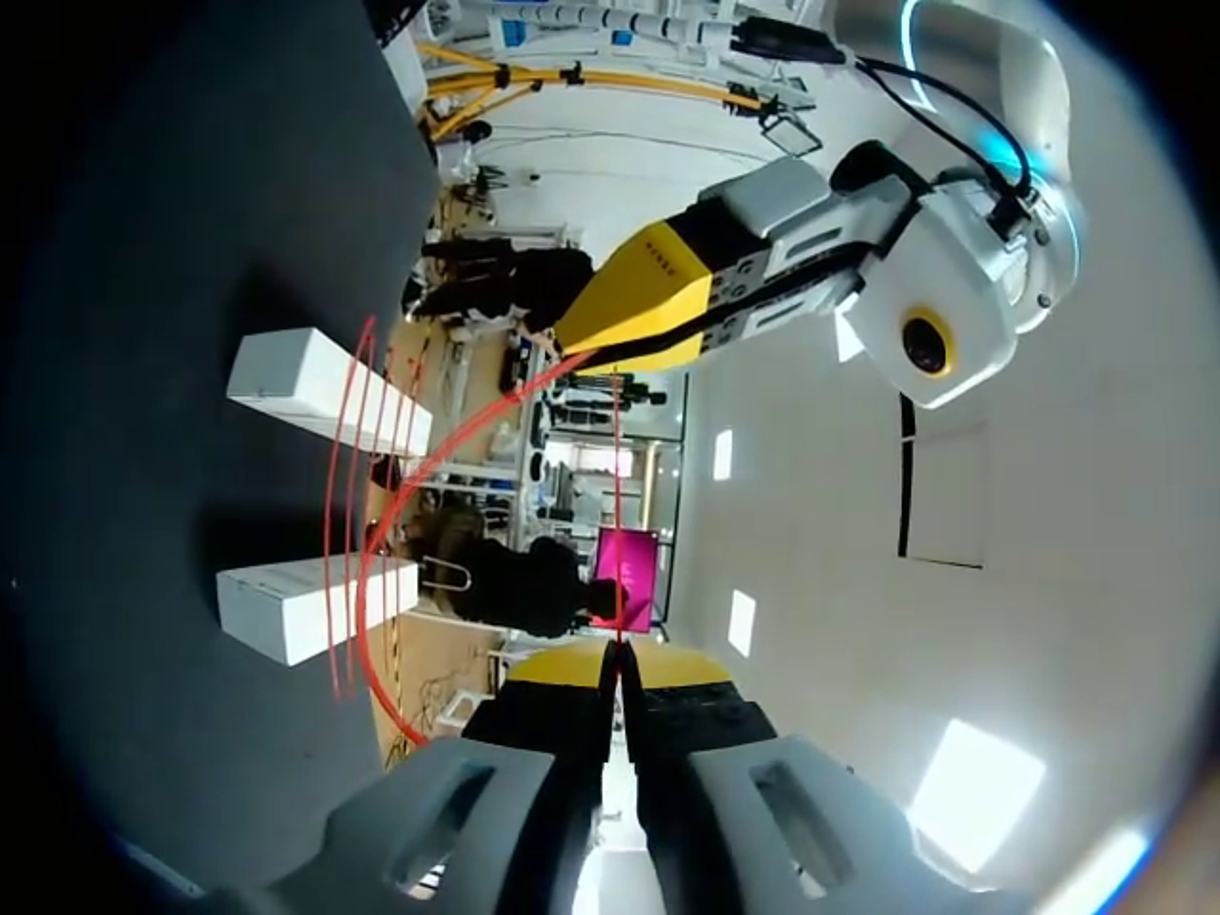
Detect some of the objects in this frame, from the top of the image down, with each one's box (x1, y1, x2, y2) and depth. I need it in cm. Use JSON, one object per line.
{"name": "white box", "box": [227, 328, 433, 456], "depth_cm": 23.6}
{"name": "magenta screen", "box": [593, 528, 658, 633], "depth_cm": 232.2}

